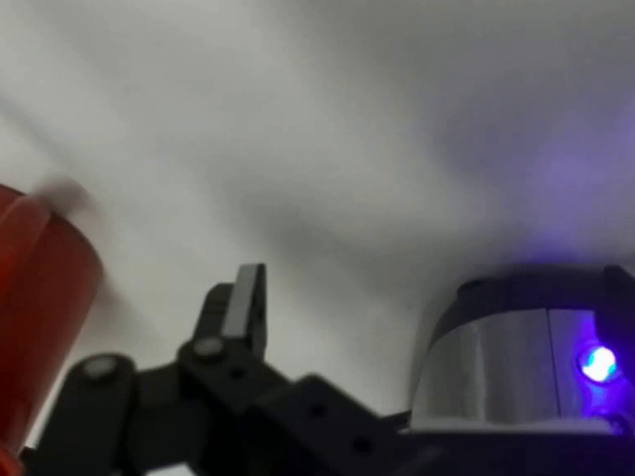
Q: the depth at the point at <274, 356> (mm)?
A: 259 mm
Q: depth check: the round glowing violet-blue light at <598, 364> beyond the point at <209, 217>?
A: no
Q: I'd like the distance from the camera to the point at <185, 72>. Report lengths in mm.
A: 160 mm
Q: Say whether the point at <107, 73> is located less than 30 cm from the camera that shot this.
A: yes
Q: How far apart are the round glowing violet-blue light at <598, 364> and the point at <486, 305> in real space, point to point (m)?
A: 0.037 m
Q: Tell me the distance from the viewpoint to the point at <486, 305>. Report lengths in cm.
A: 19.0 cm
